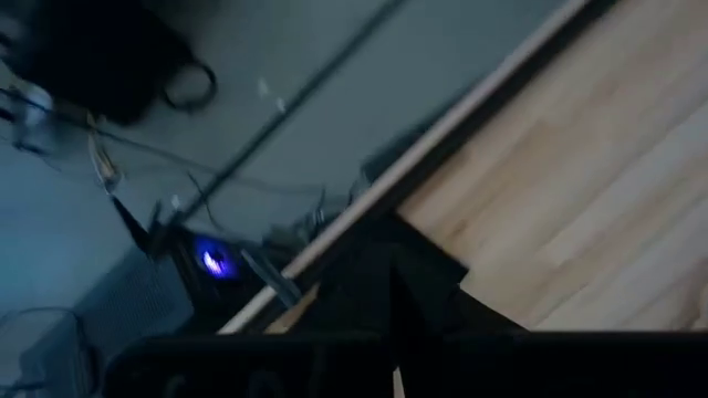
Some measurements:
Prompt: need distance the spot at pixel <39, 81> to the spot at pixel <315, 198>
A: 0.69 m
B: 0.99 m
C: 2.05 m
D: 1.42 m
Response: D: 1.42 m

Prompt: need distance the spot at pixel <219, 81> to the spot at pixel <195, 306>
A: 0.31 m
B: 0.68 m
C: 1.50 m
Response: C: 1.50 m

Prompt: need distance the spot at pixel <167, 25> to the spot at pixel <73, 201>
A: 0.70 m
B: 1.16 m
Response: B: 1.16 m

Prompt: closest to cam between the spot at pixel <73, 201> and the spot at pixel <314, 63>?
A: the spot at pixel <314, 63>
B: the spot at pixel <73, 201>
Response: A: the spot at pixel <314, 63>

